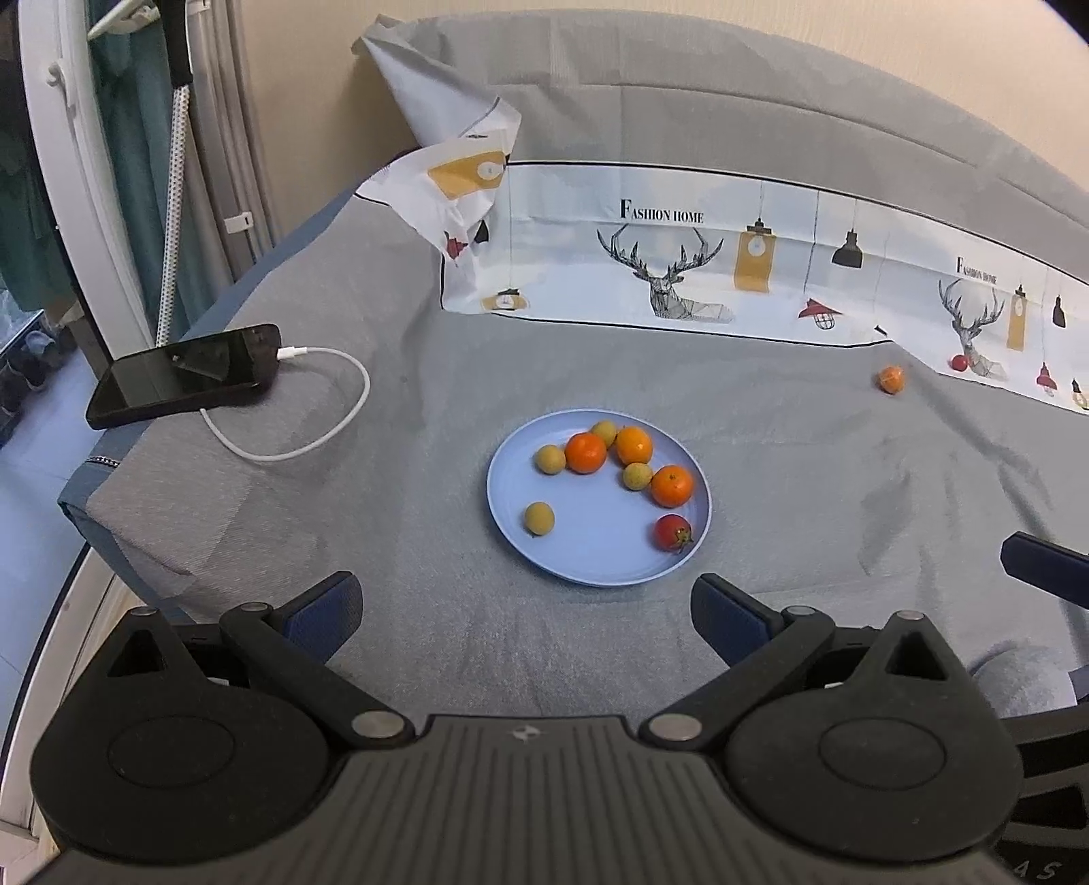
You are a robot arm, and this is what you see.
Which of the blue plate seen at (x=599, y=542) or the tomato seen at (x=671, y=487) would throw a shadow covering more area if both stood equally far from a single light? the blue plate
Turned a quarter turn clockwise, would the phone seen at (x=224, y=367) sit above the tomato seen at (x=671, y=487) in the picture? yes
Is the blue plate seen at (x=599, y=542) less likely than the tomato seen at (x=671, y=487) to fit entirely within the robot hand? yes
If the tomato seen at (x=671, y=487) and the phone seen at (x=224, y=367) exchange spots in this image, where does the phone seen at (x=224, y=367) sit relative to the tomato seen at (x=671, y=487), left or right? right
